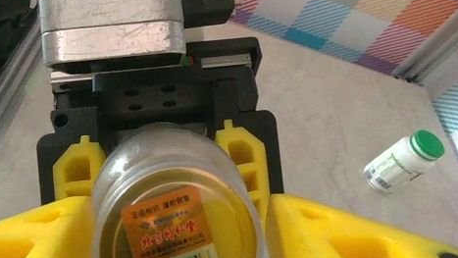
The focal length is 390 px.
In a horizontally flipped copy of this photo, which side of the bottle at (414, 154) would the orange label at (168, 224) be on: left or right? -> right
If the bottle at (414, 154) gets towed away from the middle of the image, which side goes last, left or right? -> left
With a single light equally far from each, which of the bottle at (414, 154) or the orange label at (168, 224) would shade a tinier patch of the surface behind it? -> the orange label
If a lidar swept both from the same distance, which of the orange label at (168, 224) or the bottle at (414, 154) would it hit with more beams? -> the bottle
